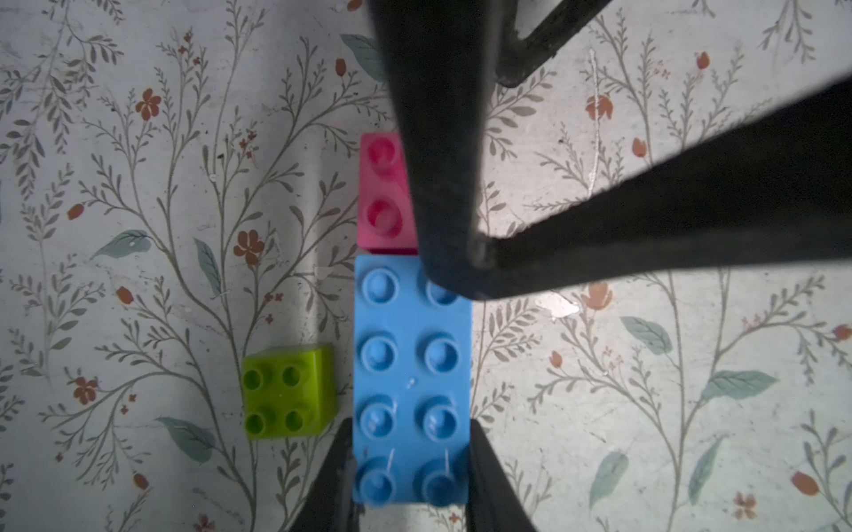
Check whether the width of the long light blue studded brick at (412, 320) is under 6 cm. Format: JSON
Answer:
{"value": true}
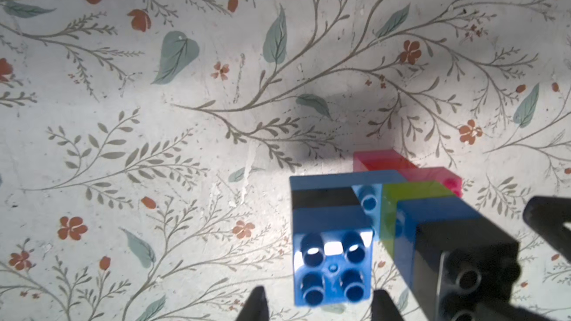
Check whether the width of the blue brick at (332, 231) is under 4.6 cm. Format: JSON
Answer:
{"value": true}
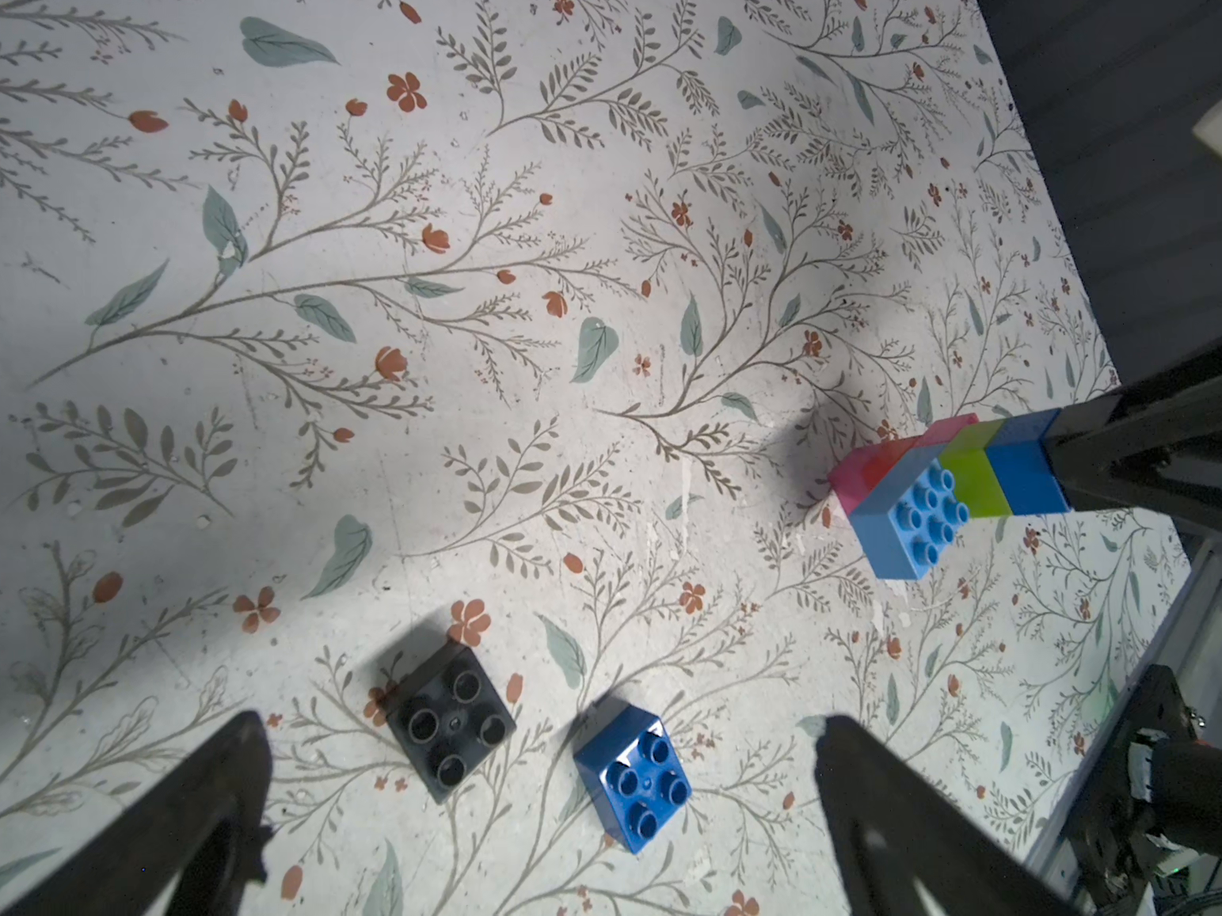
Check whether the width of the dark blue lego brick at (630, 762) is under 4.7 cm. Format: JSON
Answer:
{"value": true}
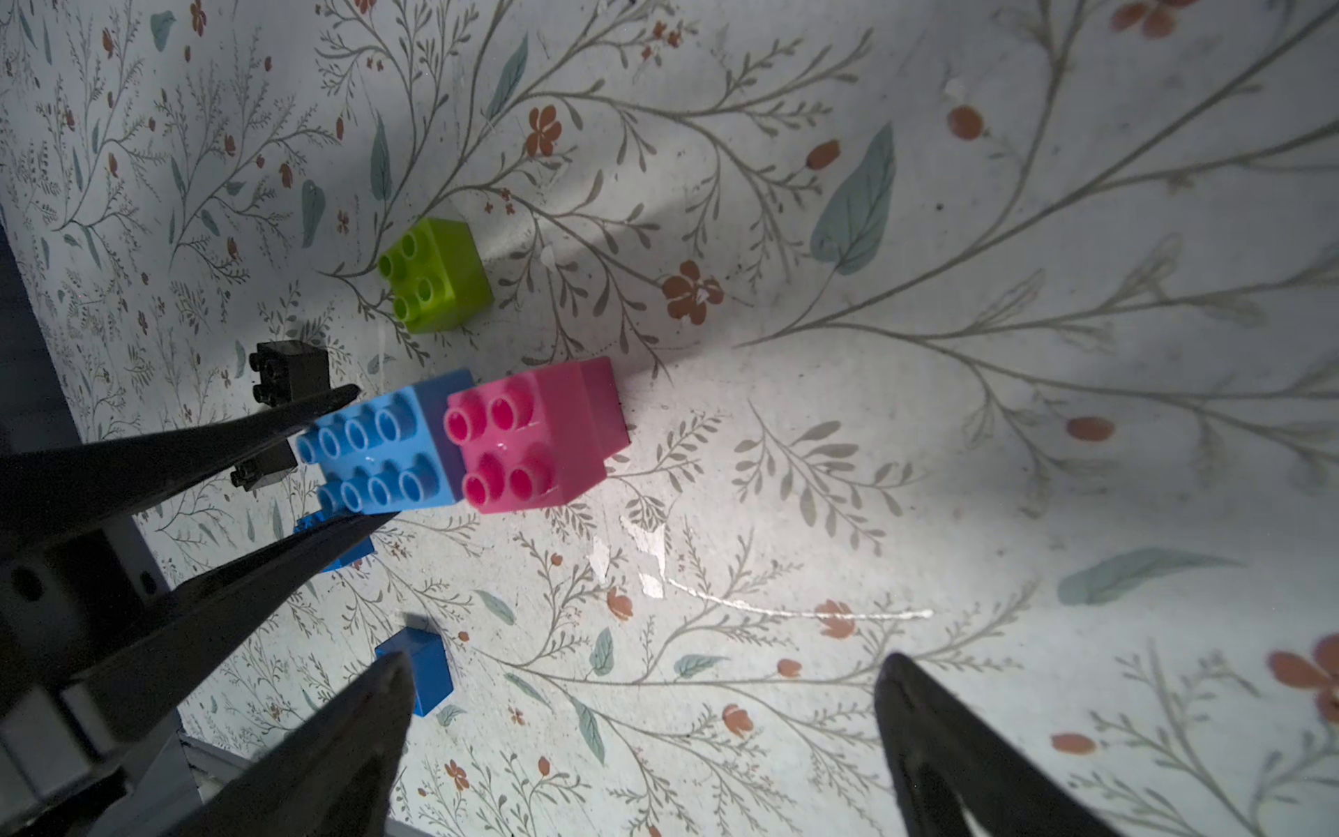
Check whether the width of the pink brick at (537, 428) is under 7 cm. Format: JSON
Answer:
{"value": true}
